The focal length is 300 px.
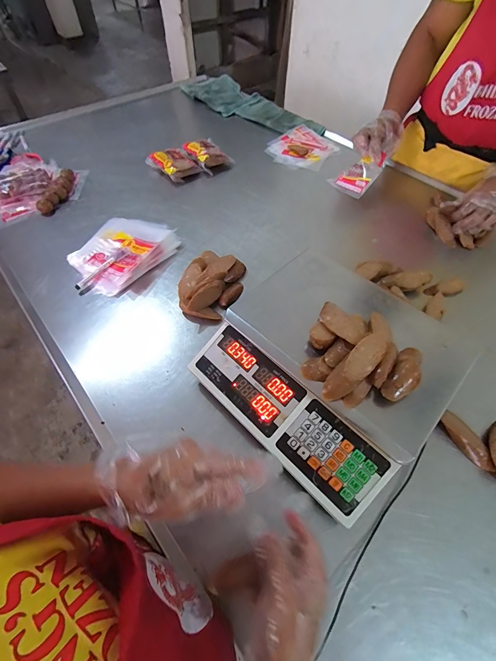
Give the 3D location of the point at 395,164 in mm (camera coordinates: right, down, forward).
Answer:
(472, -532, 958)

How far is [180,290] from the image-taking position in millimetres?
631

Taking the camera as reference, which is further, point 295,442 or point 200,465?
point 295,442

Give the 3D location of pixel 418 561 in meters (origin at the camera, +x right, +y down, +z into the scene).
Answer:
(0.221, 0.300, 0.388)

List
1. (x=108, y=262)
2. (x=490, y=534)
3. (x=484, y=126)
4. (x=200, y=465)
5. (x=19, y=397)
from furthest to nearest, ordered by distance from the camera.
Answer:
(x=19, y=397), (x=484, y=126), (x=108, y=262), (x=490, y=534), (x=200, y=465)

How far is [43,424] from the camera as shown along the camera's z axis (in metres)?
1.333

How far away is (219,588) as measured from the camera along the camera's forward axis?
12.18 inches

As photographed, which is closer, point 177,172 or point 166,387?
point 166,387

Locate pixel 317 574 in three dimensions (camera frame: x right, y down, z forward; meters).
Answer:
(0.067, 0.236, 0.288)

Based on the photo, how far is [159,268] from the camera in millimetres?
683

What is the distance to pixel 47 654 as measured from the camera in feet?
0.557

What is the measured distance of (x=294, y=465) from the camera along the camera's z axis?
0.411 m

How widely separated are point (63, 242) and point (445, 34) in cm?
116.8

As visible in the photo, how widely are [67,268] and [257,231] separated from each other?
0.460 meters

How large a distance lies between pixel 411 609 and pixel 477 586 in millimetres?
93

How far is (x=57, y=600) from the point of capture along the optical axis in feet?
0.633

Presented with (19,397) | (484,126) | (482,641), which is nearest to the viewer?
(482,641)

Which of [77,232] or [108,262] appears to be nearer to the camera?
[108,262]

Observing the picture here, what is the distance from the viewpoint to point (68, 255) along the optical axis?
2.279 ft

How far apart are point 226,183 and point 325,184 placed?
30.7cm

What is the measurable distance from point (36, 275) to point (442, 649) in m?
0.913

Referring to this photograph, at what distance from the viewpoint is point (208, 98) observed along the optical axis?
4.157ft

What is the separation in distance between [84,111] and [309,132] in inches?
34.42
